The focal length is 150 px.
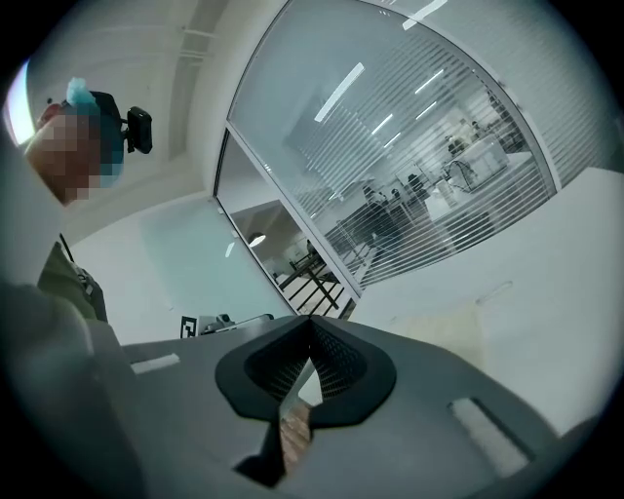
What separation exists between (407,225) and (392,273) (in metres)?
0.27

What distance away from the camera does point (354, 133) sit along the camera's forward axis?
1.803ft

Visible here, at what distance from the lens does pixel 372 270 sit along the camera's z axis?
784mm

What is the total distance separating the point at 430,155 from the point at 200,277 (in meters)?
1.88

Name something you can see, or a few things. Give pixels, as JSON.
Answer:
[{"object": "bag", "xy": [449, 330]}]

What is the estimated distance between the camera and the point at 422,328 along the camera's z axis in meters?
0.32

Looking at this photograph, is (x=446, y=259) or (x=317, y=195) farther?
(x=317, y=195)

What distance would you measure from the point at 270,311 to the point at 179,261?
1.07m

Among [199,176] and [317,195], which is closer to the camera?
[317,195]

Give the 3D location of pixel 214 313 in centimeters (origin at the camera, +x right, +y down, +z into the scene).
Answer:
(-93.3, 64.3, 118.7)

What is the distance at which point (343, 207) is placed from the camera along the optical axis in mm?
741

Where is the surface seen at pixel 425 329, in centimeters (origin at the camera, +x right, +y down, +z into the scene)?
(30.5, 22.6, 30.8)

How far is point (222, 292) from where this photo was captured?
1.31 m

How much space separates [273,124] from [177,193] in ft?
5.73

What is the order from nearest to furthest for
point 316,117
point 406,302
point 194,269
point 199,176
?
point 406,302 < point 316,117 < point 194,269 < point 199,176

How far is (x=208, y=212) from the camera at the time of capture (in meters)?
1.52

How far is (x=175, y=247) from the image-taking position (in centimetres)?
121.0

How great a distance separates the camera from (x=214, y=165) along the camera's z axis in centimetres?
130.1
